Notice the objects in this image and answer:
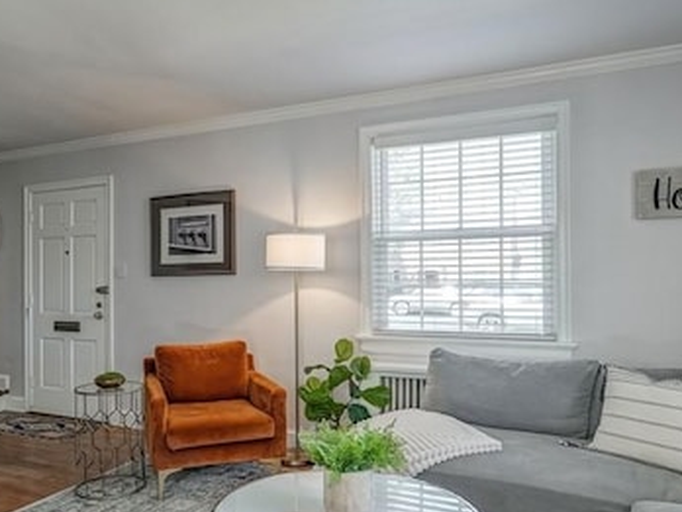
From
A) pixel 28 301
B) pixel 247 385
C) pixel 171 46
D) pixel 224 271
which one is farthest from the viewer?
pixel 28 301

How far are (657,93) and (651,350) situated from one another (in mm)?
1363

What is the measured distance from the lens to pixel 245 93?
12.2ft

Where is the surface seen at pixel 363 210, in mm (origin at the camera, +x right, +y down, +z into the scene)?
(133, -283, 3840)

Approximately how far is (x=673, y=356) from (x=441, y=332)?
3.95 ft

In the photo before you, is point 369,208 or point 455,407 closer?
point 455,407

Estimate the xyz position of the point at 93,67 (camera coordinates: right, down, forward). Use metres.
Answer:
(-1.40, -1.05, 3.19)

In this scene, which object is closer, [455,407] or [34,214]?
[455,407]

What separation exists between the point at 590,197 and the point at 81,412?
416 centimetres

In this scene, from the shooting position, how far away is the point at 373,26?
2.86 m

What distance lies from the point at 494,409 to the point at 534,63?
192 cm

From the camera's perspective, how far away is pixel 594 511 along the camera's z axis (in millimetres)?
2161

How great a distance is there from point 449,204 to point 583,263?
83 cm

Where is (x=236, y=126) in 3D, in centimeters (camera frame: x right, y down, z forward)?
(-78, -93, 423)

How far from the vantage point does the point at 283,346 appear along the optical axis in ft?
13.2

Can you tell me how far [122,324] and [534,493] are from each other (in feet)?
11.4

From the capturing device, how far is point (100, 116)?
4114 millimetres

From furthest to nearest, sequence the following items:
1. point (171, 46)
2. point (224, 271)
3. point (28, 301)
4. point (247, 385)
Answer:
point (28, 301) > point (224, 271) > point (247, 385) > point (171, 46)

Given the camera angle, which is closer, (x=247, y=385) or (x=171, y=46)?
(x=171, y=46)

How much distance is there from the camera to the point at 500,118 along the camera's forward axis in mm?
3565

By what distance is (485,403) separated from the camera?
9.64 feet

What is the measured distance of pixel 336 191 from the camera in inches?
155

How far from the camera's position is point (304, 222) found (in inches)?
158
